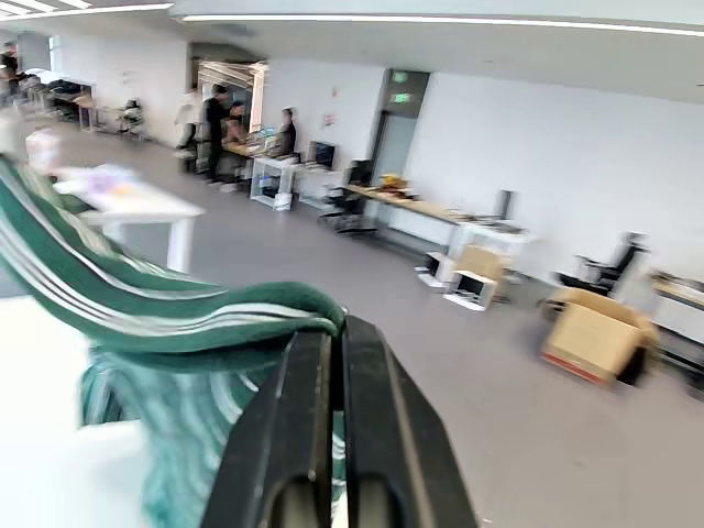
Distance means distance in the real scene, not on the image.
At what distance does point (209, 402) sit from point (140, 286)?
0.169ft

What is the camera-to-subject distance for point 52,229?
0.434ft

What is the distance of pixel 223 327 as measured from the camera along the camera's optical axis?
0.335ft

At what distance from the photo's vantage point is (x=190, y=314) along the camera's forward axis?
11.3cm

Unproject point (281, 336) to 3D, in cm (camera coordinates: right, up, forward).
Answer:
(-1.9, -1.4, 9.4)

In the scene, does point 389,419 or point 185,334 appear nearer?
point 389,419

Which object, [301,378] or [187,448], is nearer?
[301,378]

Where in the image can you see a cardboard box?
(587, 342)

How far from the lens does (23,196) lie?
0.133m

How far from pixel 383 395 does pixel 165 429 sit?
0.108 metres

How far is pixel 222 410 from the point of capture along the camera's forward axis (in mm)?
113

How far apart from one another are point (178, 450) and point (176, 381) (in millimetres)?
34

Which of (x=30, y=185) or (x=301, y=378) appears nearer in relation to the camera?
(x=301, y=378)

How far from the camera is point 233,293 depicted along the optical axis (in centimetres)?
11.1

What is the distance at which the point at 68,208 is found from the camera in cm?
14.6

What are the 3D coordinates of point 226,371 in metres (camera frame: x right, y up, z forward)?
(-0.040, -0.028, 0.108)

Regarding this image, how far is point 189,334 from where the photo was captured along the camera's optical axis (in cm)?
10.7

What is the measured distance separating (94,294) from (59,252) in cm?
2.3
